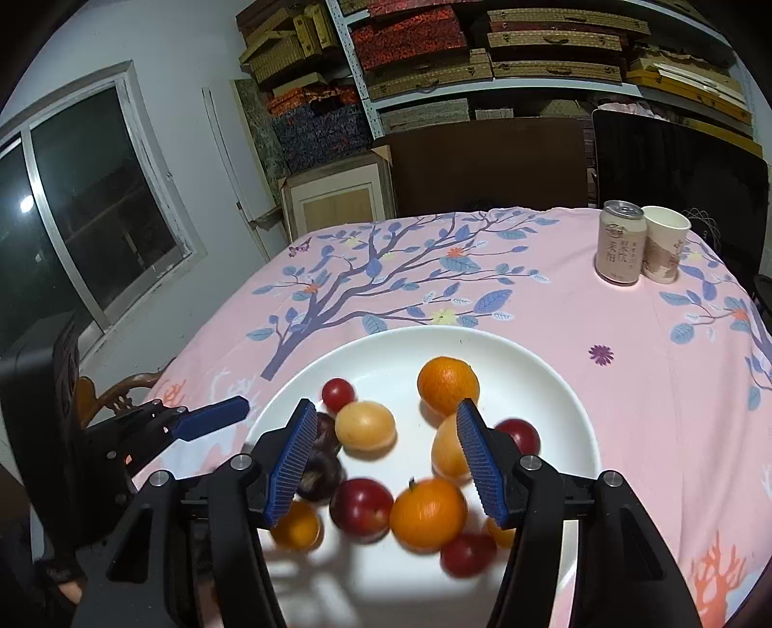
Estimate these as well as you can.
Q: Looking at the picture, what's the actual width of the pale yellow round fruit at (365, 426)?
A: Roughly 43 mm.
Q: So which is further, the tomato at (336, 393) or the pale yellow round fruit at (365, 426)?
A: The tomato.
